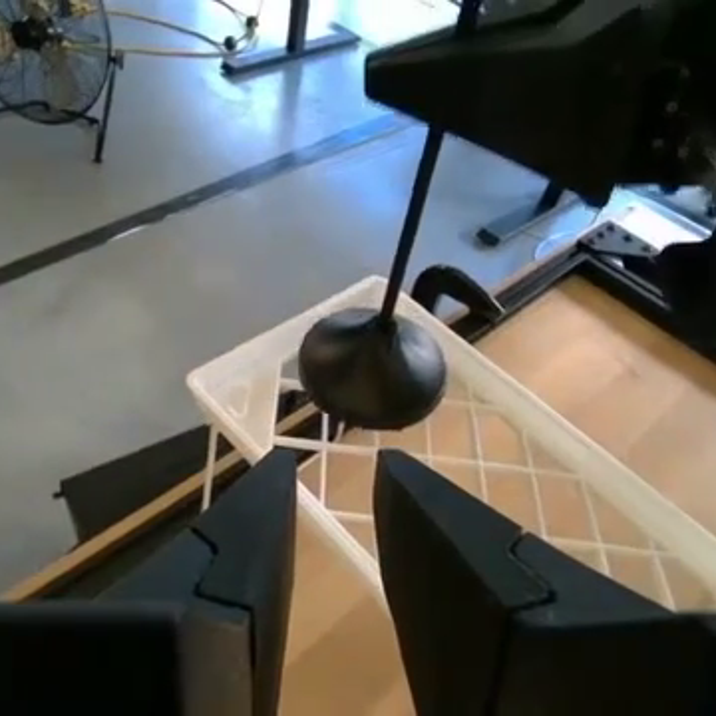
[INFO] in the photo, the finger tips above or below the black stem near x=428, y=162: below
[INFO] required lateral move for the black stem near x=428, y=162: right
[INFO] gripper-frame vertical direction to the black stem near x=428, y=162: up
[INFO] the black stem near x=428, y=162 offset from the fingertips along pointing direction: 0.134 m
